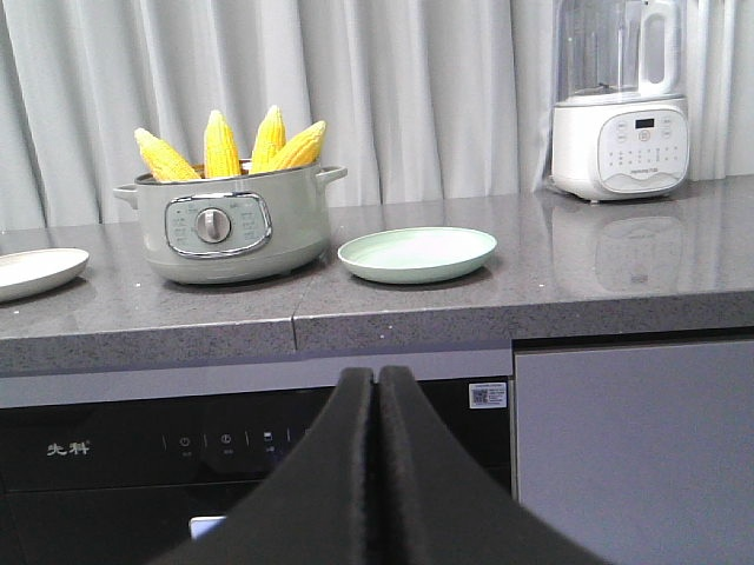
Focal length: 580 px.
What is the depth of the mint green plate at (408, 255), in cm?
71.7
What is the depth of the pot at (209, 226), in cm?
72.1
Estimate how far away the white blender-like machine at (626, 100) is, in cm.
98.2
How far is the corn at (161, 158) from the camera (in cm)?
78.0
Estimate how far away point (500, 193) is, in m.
1.199
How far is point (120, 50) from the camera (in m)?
1.164
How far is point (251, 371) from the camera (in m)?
0.631
